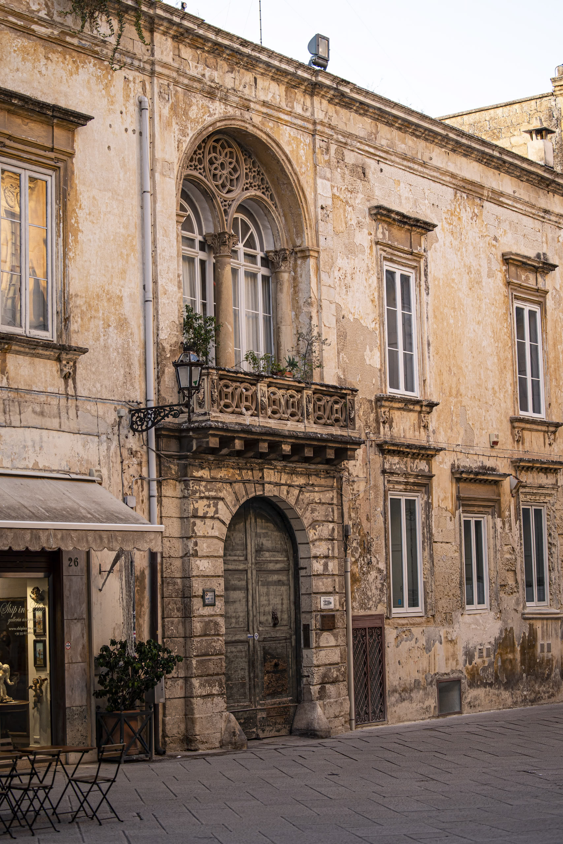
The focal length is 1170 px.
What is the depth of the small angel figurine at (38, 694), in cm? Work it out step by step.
Edges: (41, 677), (33, 707)
Real size ≈ 33.4 cm
Size in pixels = sqrt((41 - 33)^2 + (707 - 677)^2) = 31 px
Depth = focal length * real size / size in pixels = 1170 * 33.4 / 31 = 1260.6 cm
